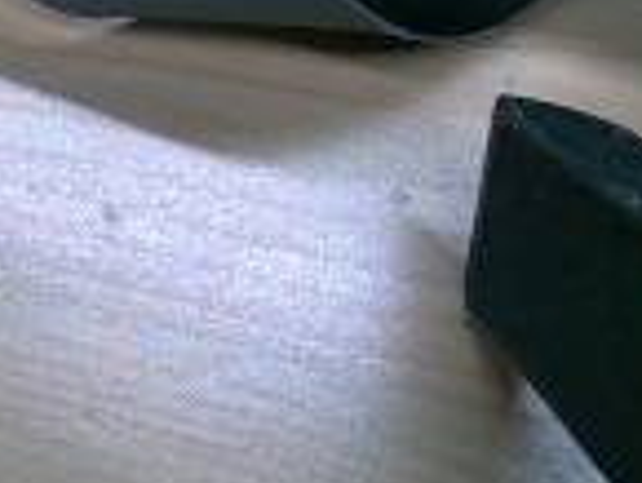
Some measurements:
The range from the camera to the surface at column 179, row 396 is 102 mm.
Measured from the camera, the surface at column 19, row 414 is 97 mm away.
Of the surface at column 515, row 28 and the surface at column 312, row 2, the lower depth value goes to the surface at column 312, row 2.
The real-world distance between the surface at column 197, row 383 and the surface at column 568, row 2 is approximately 71 mm.
